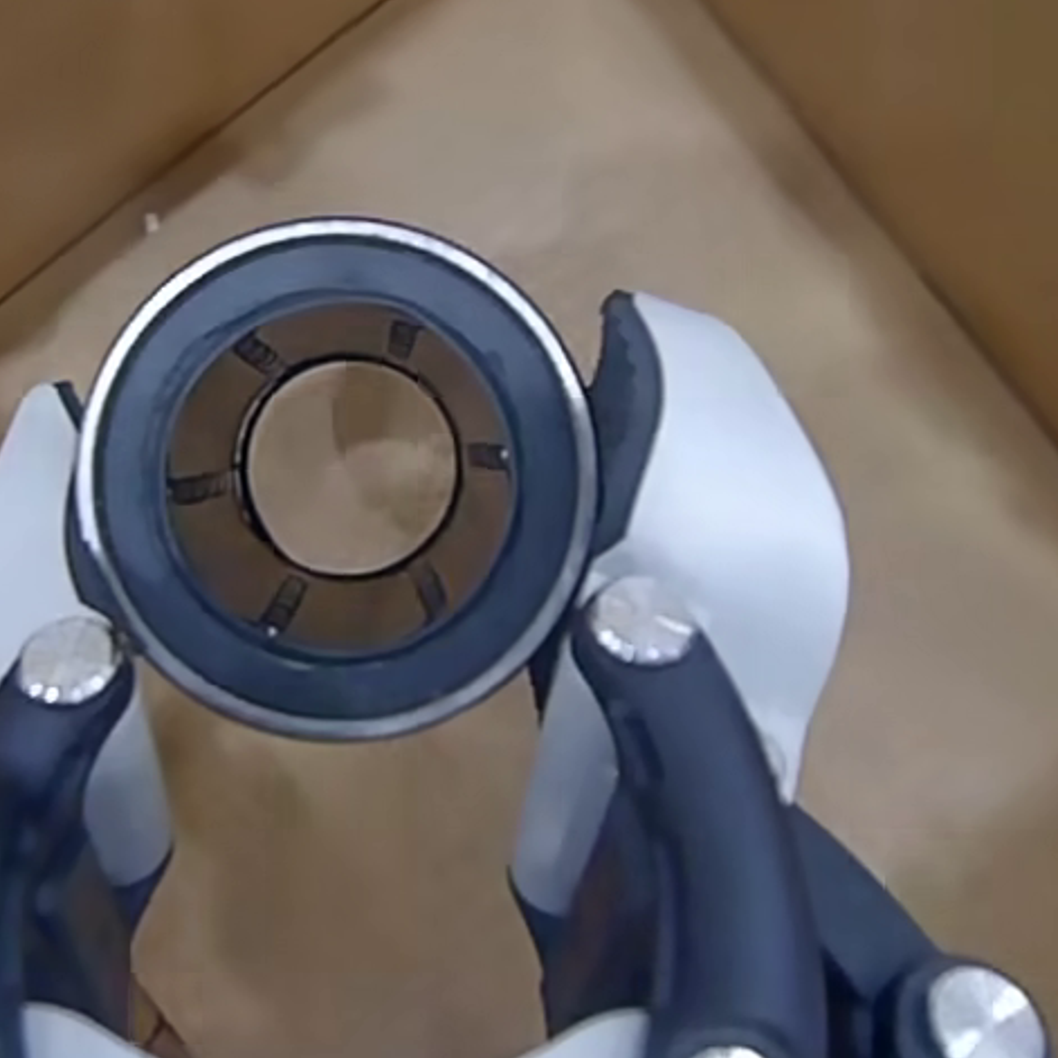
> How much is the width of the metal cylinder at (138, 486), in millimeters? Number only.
47
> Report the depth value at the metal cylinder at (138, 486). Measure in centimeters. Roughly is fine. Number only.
10
